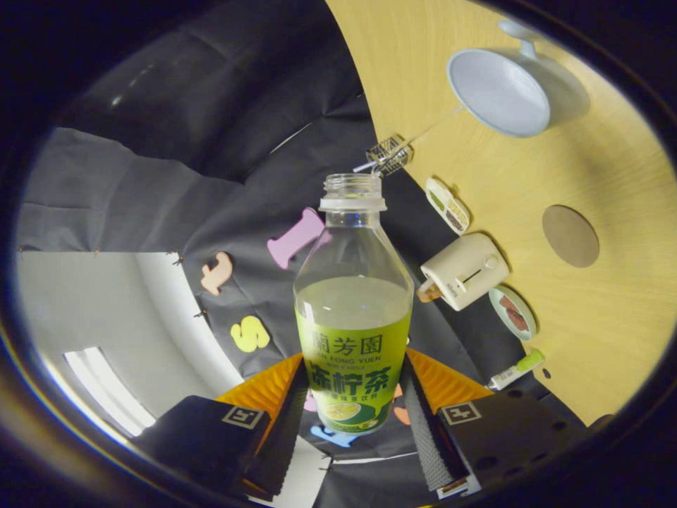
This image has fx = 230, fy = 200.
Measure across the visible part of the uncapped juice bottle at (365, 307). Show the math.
True size ≈ 5.4 cm
Opposite edges: (295, 312), (412, 304)
Apparent size = √((412 - 295)² + (312 - 304)²) = 117 px
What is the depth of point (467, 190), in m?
0.488
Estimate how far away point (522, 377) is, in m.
0.586
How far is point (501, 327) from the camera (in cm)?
67.0
